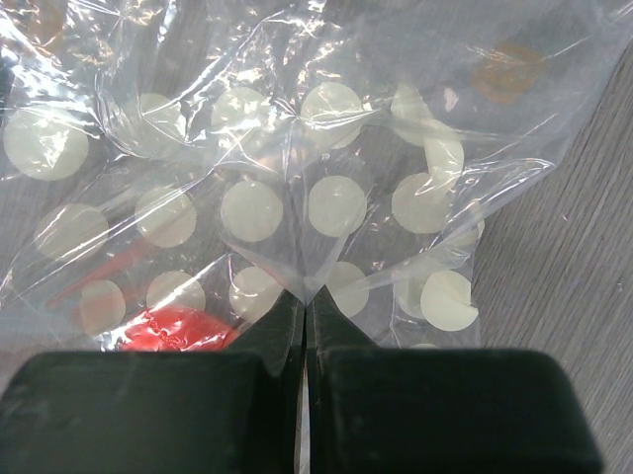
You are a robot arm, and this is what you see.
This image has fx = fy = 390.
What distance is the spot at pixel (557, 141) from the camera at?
18.8 centimetres.
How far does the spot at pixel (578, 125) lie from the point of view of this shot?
18.7 centimetres.
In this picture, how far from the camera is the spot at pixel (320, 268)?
19.5 centimetres.
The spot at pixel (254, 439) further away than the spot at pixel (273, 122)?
No.
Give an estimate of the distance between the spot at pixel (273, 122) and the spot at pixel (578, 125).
14.8 centimetres.
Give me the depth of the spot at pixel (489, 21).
17.5 centimetres.
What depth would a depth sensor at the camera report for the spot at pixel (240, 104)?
18.4 centimetres.
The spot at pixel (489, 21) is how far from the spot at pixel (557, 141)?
6.6 centimetres.
